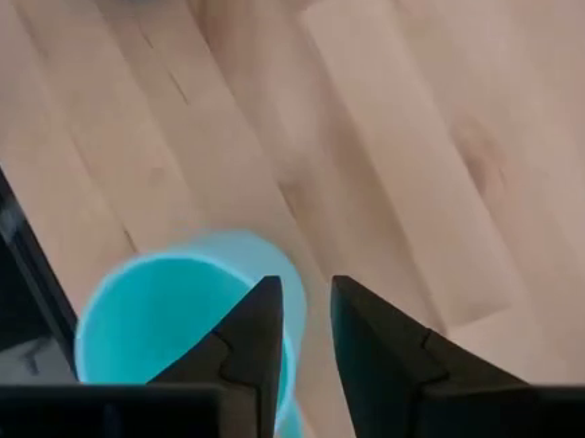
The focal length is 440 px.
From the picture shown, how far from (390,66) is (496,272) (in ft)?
0.418

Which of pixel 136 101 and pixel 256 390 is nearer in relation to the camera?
pixel 256 390

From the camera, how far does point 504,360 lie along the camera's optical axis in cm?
25.4

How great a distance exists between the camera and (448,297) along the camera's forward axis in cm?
25.0

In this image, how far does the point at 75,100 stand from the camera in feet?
0.832

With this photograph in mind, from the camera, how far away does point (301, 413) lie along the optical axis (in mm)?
270

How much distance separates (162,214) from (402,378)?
8.45 inches

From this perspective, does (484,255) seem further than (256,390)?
Yes

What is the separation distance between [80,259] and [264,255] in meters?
0.124

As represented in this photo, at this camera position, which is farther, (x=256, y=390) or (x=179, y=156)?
(x=179, y=156)

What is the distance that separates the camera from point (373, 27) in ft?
0.772

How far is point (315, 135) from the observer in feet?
0.806

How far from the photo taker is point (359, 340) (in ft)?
0.292

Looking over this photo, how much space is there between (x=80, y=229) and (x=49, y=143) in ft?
0.183

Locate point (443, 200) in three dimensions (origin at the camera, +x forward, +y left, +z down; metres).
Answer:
(0.244, -0.083, -0.010)

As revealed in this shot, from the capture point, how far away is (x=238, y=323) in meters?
0.078

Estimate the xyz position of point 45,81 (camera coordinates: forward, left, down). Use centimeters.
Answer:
(25.4, 14.9, -8.3)

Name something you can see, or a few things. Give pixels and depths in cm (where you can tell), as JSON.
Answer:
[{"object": "wooden desk", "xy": [449, 133], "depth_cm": 23.9}, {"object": "cyan mug", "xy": [179, 315]}]
